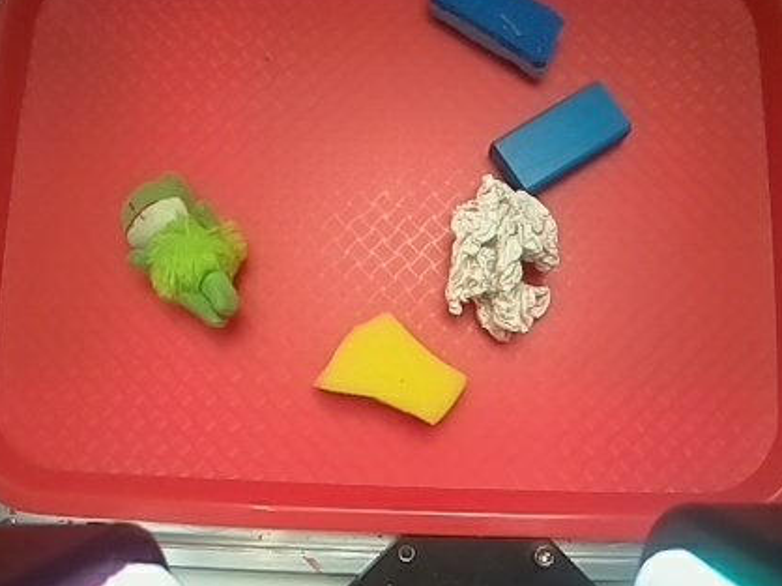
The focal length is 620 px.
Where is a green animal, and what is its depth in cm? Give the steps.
Location: (184, 246)
Edge pixels: (128, 203), (238, 296)
Size in pixels = √((238 - 128)² + (296 - 203)²) = 144 px
Actual size ≈ 6.5 cm
Depth = focal length · actual size / size in pixels = 620 · 6.5 / 144 = 28.0 cm
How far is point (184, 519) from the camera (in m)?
0.279
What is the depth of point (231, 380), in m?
0.294
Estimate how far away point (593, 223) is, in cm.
29.4
